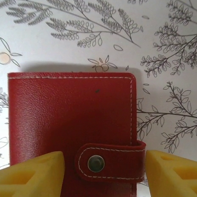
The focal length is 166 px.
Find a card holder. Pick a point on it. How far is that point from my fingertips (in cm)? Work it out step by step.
Where the fingertips would meet: at (105, 158), depth ~ 9.3 cm
Card holder: at (72, 129), depth ~ 9.5 cm
Ahead = object depth - fingertip depth = 9.5 - 9.3 = 0.2 cm
Right of the fingertips ~ -1.9 cm
Down from the fingertips ~ -1.6 cm
Total distance = sqrt(ahead**2 + right**2 + down**2) = sqrt(0.2**2 + (-1.9)**2 + (-1.6)**2) = 2.5 cm
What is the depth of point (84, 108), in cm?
9.5
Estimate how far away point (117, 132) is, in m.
0.097
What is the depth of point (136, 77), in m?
0.110
